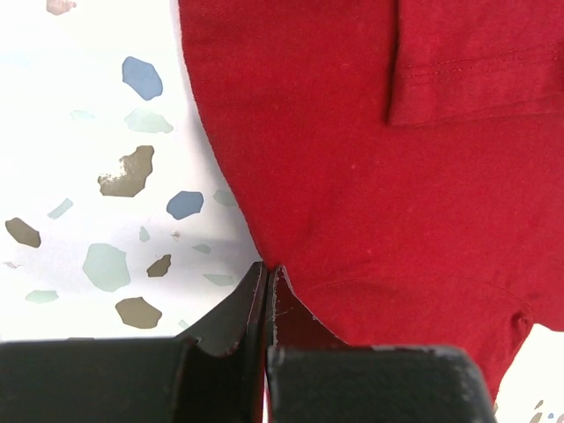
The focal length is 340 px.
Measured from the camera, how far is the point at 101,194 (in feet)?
0.441

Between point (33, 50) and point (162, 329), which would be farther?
point (162, 329)

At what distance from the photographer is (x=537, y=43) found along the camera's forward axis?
0.542ft

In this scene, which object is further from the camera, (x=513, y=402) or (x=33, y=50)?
(x=513, y=402)

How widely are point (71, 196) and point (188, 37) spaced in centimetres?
7.5

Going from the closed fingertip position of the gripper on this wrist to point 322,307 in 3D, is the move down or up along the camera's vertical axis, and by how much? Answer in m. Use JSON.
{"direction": "down", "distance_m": 0.027}

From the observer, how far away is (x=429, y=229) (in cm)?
19.4

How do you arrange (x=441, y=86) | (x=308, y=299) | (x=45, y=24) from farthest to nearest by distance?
1. (x=308, y=299)
2. (x=441, y=86)
3. (x=45, y=24)

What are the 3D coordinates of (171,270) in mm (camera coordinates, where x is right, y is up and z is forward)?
(-53, -25, 155)

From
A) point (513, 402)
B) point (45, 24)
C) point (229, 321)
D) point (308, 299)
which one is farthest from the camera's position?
point (513, 402)

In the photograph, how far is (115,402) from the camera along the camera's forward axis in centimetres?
3.0

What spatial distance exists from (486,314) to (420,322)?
5.6cm

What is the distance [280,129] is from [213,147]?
0.098ft

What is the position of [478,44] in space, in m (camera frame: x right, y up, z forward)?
(0.087, 0.078, 0.156)

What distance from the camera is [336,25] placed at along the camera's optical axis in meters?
0.138

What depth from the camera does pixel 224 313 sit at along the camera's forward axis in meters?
0.090

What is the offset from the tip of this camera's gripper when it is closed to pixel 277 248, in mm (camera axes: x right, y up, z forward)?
(3, 8, 18)

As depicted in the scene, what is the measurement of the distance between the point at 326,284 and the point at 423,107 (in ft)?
0.329

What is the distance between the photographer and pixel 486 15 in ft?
0.497

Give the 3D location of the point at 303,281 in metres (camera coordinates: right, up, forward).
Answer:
(0.008, -0.035, 0.179)

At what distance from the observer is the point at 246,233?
0.160 meters

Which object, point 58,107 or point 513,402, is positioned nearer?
point 58,107

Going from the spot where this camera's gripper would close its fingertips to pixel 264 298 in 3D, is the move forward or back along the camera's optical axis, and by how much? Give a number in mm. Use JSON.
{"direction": "back", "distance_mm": 44}

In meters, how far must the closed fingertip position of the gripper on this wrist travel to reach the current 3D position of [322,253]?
0.038

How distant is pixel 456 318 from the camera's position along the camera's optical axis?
227 mm

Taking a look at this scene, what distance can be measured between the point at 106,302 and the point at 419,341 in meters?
0.188

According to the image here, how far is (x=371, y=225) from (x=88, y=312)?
0.140m
